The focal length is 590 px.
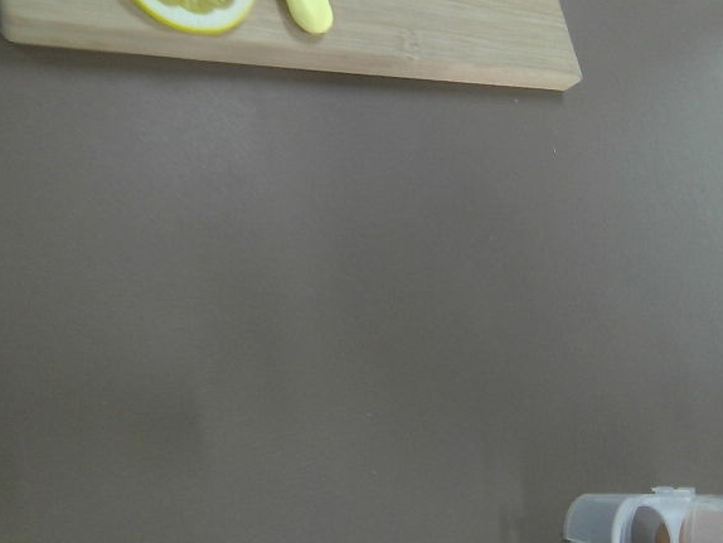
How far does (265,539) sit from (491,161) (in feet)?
0.77

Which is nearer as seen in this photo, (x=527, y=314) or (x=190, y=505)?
(x=190, y=505)

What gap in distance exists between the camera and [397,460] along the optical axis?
0.865 ft

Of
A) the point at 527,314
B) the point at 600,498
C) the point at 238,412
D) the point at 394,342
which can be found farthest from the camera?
the point at 527,314

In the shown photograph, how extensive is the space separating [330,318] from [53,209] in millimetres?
120

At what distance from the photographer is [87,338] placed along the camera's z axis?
21.0 centimetres

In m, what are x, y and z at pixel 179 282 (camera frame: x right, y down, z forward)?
(-0.073, 0.005, 0.232)

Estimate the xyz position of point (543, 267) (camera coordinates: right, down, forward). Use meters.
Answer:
(0.106, -0.002, 0.345)

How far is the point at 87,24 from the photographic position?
220 millimetres

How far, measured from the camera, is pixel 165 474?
0.21m

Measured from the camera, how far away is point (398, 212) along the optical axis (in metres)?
0.30

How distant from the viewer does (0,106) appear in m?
0.21

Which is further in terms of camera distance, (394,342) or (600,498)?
(600,498)

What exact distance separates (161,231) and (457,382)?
6.20 inches

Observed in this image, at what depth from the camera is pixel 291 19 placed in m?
0.27

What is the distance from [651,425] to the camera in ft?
1.18

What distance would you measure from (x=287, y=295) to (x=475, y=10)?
211 mm

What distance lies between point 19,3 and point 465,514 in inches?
11.03

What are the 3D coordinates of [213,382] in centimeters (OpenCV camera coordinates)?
(-5.8, 4.4, 22.9)

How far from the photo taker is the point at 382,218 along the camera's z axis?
29.3 centimetres

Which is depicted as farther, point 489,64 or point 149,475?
point 489,64

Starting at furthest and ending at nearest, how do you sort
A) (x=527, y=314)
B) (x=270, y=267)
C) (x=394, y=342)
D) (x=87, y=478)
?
(x=527, y=314) > (x=394, y=342) > (x=270, y=267) > (x=87, y=478)

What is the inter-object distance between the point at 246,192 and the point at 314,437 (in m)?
0.11
